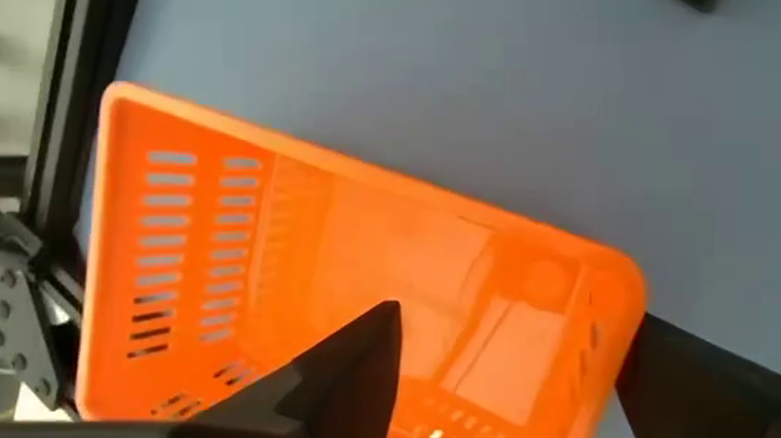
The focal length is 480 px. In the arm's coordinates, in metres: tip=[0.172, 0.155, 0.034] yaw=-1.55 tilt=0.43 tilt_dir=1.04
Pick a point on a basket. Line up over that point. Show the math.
Basket: at (261, 234)
Going straight down, the gripper lands at: (548, 283)
Gap right in the image ~ -0.101 m
Gap up in the image ~ 0.014 m
Image right, in the arm's axes = (cos(yaw), sin(yaw)) = (cos(-1.55), sin(-1.55)) = (0.021, -1.000)
Image up, in the arm's axes = (-sin(yaw), cos(yaw)) = (1.000, 0.021)
Move = gap right * image right + gap up * image up = -0.101 * (0.021, -1.000) + 0.014 * (1.000, 0.021) = (0.012, 0.101) m
New position = tip + move = (0.172, 0.155) + (0.012, 0.101) = (0.184, 0.256) m
Distance to move = sqrt(0.012**2 + 0.101**2) = 0.102 m
Lined up already (within 0.02 m)? 0.102 >= 0.02, so no
